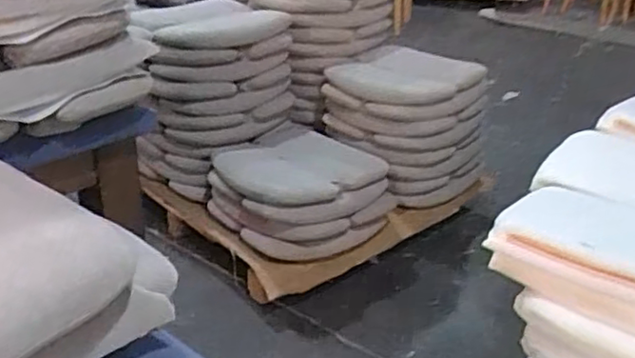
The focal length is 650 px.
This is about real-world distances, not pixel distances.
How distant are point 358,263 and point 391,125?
1.468 feet

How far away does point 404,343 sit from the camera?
167.3cm

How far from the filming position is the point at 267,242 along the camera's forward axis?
1.831 meters

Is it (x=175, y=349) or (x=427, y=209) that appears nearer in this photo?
(x=175, y=349)

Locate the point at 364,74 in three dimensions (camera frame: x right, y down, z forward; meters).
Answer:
(0.153, -0.338, 2.111)

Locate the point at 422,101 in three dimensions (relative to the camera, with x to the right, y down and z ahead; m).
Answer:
(0.323, -0.239, 2.005)

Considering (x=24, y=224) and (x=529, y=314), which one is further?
(x=529, y=314)

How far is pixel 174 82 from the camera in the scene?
79.60 inches

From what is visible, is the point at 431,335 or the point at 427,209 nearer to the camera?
the point at 431,335

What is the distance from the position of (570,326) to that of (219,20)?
5.526ft

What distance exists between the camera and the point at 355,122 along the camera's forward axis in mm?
2125

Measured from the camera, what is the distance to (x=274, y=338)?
1.753 metres

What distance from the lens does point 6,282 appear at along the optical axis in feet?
1.588

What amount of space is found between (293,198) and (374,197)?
0.997ft

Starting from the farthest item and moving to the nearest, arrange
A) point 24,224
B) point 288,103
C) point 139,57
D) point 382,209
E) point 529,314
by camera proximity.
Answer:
point 288,103 > point 382,209 > point 139,57 > point 529,314 > point 24,224

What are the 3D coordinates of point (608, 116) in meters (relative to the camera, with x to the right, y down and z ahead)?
(0.510, -0.109, 1.150)

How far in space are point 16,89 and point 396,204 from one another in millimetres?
1366

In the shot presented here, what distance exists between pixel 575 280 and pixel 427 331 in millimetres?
951

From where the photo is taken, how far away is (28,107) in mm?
881

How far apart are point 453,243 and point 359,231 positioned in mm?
430

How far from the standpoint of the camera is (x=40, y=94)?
89.4 centimetres

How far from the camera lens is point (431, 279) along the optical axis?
74.27 inches

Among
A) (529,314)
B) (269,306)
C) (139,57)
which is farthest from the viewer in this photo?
(269,306)
